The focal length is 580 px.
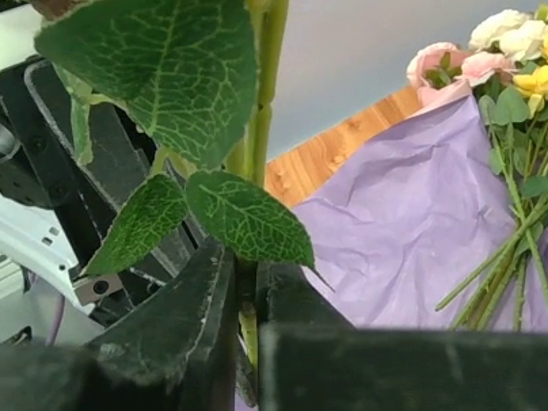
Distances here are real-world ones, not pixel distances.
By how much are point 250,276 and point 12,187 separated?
269 millimetres

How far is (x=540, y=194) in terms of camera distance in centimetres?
52.1

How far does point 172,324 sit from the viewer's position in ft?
0.282

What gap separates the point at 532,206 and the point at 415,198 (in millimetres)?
113

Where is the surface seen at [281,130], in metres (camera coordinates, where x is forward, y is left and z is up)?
(0.836, -0.011, 0.108)

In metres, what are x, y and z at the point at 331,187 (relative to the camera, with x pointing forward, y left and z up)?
(0.615, -0.061, 0.019)

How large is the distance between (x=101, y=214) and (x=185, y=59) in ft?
0.426

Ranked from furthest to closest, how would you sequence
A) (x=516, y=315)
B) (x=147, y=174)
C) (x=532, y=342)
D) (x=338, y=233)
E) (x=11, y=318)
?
(x=11, y=318) > (x=338, y=233) > (x=516, y=315) > (x=147, y=174) > (x=532, y=342)

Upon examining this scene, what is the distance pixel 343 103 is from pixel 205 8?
761 millimetres

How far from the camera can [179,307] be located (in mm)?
93

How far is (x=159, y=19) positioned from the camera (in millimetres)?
84

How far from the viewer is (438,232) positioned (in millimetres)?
563

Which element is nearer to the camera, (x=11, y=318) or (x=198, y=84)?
(x=198, y=84)

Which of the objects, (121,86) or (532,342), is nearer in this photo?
(532,342)

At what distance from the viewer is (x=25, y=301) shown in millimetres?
832

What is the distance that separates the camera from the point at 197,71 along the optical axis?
3.52 inches

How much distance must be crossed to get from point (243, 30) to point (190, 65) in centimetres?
1.0

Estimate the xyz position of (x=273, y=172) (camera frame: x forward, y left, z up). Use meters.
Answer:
(0.772, 0.001, 0.044)

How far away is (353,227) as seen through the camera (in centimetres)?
60.2

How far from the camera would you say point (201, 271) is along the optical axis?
0.110m

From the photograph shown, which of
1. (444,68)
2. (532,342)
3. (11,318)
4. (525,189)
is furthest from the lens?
(11,318)

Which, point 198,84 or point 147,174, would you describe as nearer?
point 198,84
